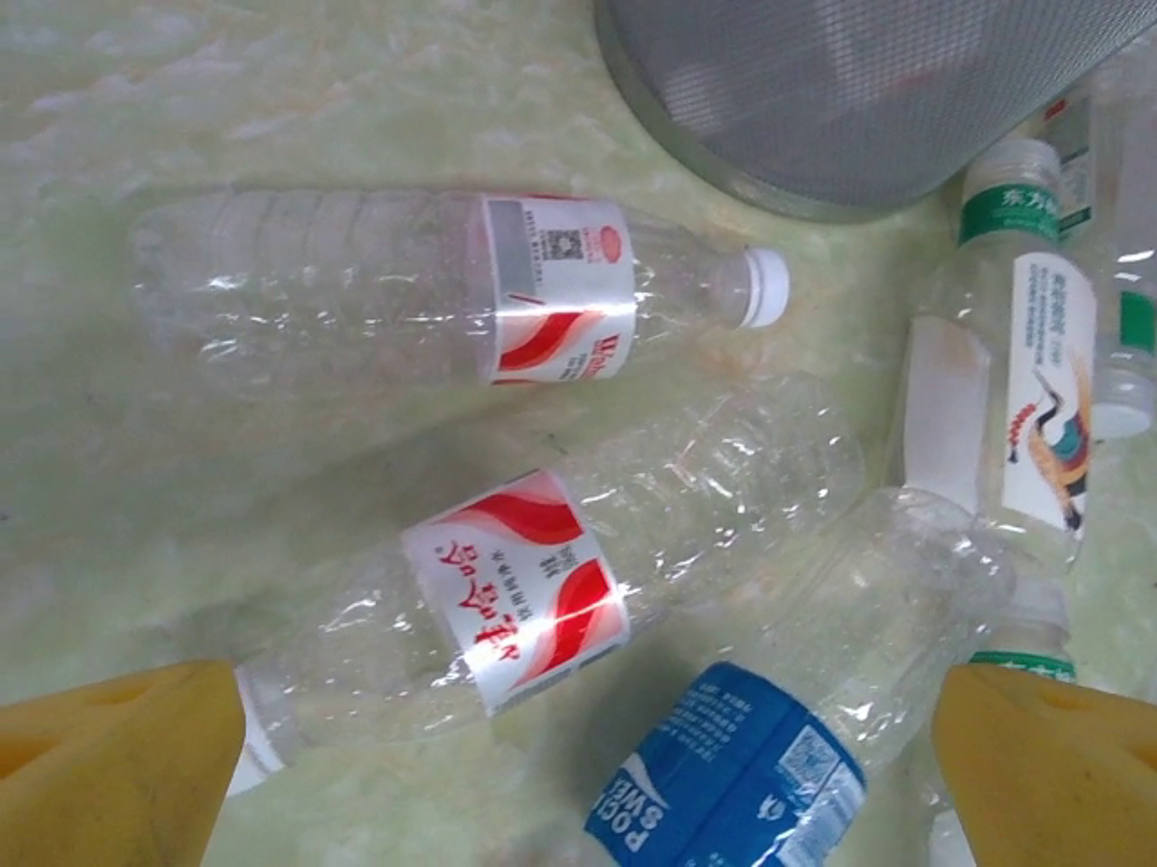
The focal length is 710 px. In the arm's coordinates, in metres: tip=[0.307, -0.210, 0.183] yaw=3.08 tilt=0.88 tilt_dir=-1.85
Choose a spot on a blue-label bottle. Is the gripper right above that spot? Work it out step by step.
Blue-label bottle: at (724, 775)
Where the gripper would land: (490, 669)
Gap right in the picture ~ 0.069 m
Gap up in the picture ~ -0.028 m
Picture right, in the arm's axes = (cos(yaw), sin(yaw)) = (cos(3.08), sin(3.08)) = (-0.998, 0.062)
Picture up, in the arm's axes = (-sin(yaw), cos(yaw)) = (-0.062, -0.998)
Move = gap right * picture right + gap up * picture up = 0.069 * (-0.998, 0.062) + (-0.028) * (-0.062, -0.998) = (-0.067, 0.032) m
New position = tip + move = (0.307, -0.210) + (-0.067, 0.032) = (0.240, -0.178) m
Distance to move = sqrt((-0.067)**2 + 0.032**2) = 0.074 m
Lined up (within 0.02 m)? 0.074 >= 0.02, so no
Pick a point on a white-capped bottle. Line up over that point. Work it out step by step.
White-capped bottle: at (452, 291)
Where the gripper would land: (490, 669)
Gap right in the picture ~ -0.018 m
Gap up in the picture ~ 0.114 m
Picture right, in the arm's axes = (cos(yaw), sin(yaw)) = (cos(3.08), sin(3.08)) = (-0.998, 0.062)
Picture up, in the arm's axes = (-sin(yaw), cos(yaw)) = (-0.062, -0.998)
Move = gap right * picture right + gap up * picture up = -0.018 * (-0.998, 0.062) + 0.114 * (-0.062, -0.998) = (0.011, -0.115) m
New position = tip + move = (0.307, -0.210) + (0.011, -0.115) = (0.318, -0.325) m
Distance to move = sqrt(0.011**2 + (-0.115)**2) = 0.116 m
Lined up already (within 0.02 m)? 0.116 >= 0.02, so no
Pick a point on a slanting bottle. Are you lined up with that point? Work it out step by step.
Slanting bottle: at (543, 587)
Where the gripper would land: (490, 669)
Gap right in the picture ~ 0.014 m
Gap up in the picture ~ 0.022 m
Picture right, in the arm's axes = (cos(yaw), sin(yaw)) = (cos(3.08), sin(3.08)) = (-0.998, 0.062)
Picture up, in the arm's axes = (-sin(yaw), cos(yaw)) = (-0.062, -0.998)
Move = gap right * picture right + gap up * picture up = 0.014 * (-0.998, 0.062) + 0.022 * (-0.062, -0.998) = (-0.015, -0.021) m
New position = tip + move = (0.307, -0.210) + (-0.015, -0.021) = (0.292, -0.231) m
Distance to move = sqrt((-0.015)**2 + (-0.021)**2) = 0.026 m
Lined up (within 0.02 m)? 0.026 >= 0.02, so no
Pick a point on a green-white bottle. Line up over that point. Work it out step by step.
Green-white bottle: at (1038, 389)
Where the gripper would land: (490, 669)
Gap right in the picture ~ 0.202 m
Gap up in the picture ~ 0.104 m
Picture right, in the arm's axes = (cos(yaw), sin(yaw)) = (cos(3.08), sin(3.08)) = (-0.998, 0.062)
Picture up, in the arm's axes = (-sin(yaw), cos(yaw)) = (-0.062, -0.998)
Move = gap right * picture right + gap up * picture up = 0.202 * (-0.998, 0.062) + 0.104 * (-0.062, -0.998) = (-0.208, -0.091) m
New position = tip + move = (0.307, -0.210) + (-0.208, -0.091) = (0.099, -0.301) m
Distance to move = sqrt((-0.208)**2 + (-0.091)**2) = 0.227 m
Lined up already (within 0.02 m)? 0.227 >= 0.02, so no
